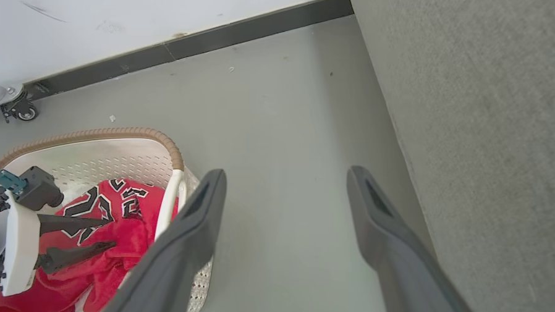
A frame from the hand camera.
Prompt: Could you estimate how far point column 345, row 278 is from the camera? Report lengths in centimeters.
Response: 36.3 centimeters

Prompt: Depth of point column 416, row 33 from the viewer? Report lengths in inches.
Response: 7.7 inches

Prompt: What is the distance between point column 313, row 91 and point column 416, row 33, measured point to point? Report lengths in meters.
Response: 0.304 meters

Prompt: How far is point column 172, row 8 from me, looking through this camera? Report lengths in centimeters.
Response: 51.1 centimeters

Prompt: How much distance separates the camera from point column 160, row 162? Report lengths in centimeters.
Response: 38.3 centimeters

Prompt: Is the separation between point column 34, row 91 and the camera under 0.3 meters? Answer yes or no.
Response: no

